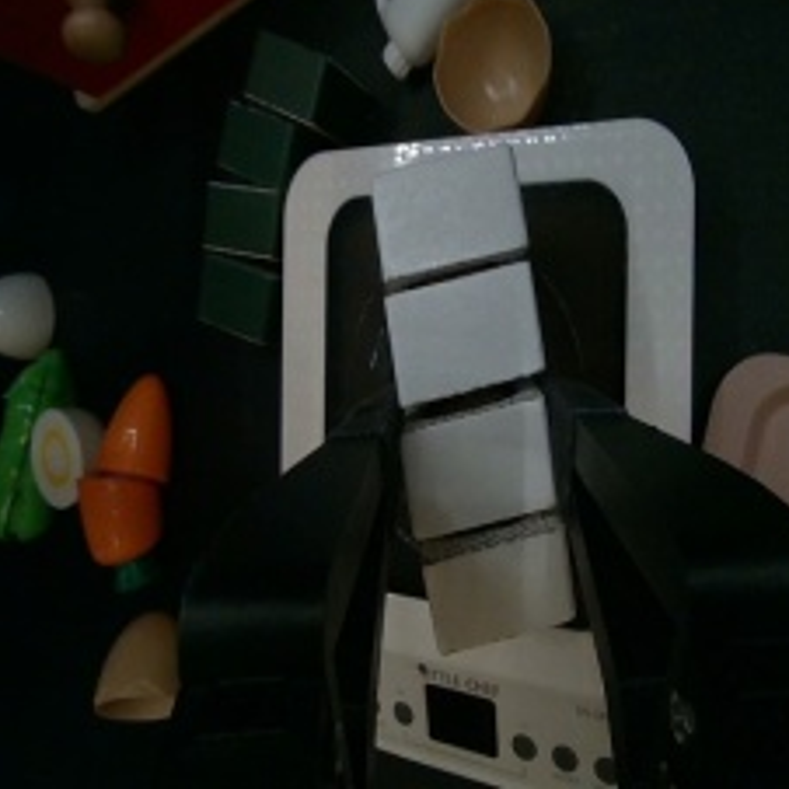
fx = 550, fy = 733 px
Going sideways from the right border of the picture to the brown cup, would the path cross the dark sushi roll at (249,193)'s horizontal position? Format: JSON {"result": "no"}
If the dark sushi roll at (249,193) were pushed straight toward the brown cup, which way would it move from the camera's view, left or right? Format: JSON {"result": "right"}
